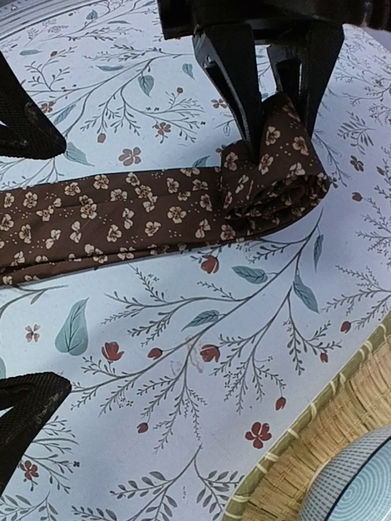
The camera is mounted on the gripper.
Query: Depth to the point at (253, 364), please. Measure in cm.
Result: 16 cm
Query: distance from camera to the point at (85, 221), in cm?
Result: 16 cm
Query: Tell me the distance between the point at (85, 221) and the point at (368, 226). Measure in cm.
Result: 21 cm
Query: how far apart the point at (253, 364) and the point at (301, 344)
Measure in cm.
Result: 3 cm
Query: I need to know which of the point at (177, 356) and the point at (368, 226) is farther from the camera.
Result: The point at (368, 226)
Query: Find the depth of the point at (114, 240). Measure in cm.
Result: 16 cm
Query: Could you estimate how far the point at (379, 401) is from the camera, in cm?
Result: 15 cm
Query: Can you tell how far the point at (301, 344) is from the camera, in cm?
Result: 17 cm
